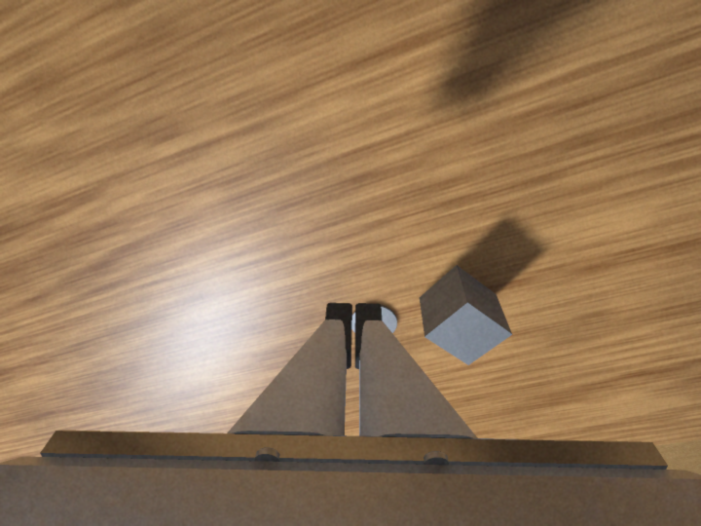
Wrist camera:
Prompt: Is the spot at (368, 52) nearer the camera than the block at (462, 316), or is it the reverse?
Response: the spot at (368, 52)

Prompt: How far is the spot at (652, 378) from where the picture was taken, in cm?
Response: ~22.4cm

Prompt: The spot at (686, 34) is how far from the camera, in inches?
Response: ~5.3in

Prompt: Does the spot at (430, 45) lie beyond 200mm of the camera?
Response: no

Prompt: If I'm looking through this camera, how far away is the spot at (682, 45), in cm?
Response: ~13.6cm

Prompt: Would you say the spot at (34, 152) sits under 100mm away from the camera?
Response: no

